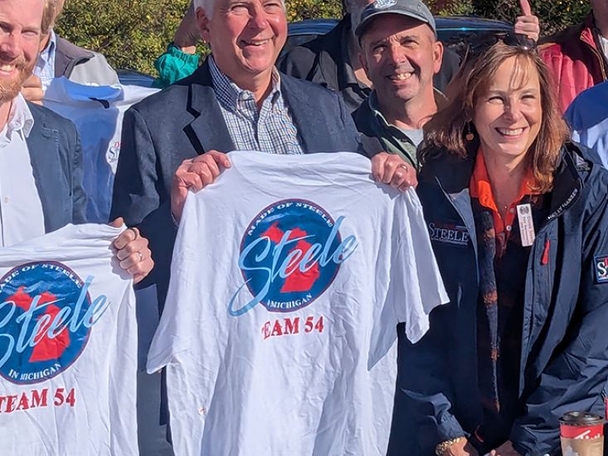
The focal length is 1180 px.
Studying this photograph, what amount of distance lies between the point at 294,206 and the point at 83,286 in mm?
693

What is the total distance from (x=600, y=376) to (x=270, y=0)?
163cm

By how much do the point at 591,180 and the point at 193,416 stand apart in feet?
4.86

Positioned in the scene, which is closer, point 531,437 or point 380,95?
point 531,437

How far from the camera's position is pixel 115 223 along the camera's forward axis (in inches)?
141

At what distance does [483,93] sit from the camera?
3.80m

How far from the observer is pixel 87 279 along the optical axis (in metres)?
3.55

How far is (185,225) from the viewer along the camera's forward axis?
3.60 m

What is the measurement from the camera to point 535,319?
3.73m

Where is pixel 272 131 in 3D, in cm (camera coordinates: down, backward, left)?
(-32, -393, 10)

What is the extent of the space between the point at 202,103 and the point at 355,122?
79cm

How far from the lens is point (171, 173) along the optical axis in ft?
12.4

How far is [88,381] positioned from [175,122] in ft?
2.85

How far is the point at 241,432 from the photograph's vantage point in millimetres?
3711

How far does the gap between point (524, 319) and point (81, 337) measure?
54.1 inches

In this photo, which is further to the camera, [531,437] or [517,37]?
[517,37]

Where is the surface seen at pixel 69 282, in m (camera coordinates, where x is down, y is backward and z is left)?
(0.16, -3.52, 0.69)

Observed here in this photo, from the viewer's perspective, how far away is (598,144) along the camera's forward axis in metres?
4.33

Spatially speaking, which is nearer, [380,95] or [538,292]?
[538,292]

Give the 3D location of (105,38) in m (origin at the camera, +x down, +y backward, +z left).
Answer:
(-2.87, -17.93, 3.01)

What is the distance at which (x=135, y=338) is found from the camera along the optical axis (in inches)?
144
